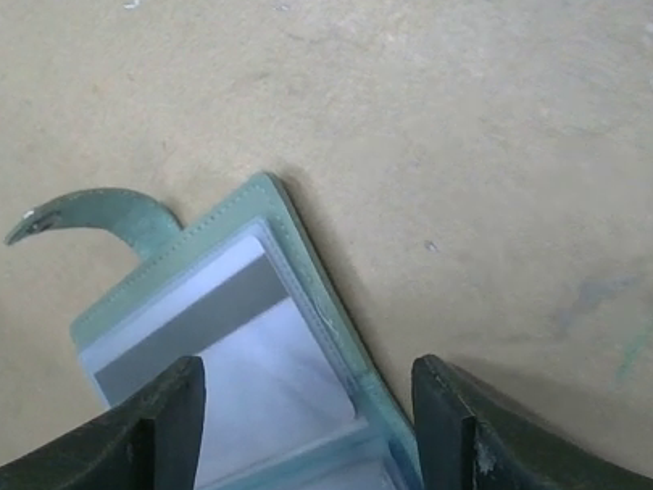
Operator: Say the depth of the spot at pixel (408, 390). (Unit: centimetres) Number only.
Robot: 16
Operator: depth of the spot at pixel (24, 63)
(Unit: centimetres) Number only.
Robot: 22
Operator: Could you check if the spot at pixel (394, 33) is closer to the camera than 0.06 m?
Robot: No.
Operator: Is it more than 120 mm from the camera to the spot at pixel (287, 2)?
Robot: Yes.
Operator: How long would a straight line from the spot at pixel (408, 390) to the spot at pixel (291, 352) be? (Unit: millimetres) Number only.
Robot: 32
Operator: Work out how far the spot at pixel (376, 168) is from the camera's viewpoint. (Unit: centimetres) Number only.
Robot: 15
